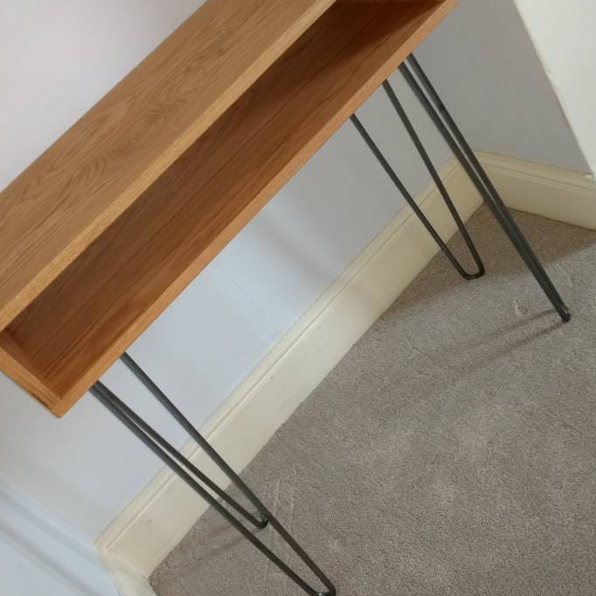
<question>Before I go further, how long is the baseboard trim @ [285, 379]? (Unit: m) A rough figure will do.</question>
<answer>Looks like 1.2 meters.</answer>
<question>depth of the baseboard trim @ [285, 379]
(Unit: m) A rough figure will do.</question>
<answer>Around 3.2 meters.</answer>
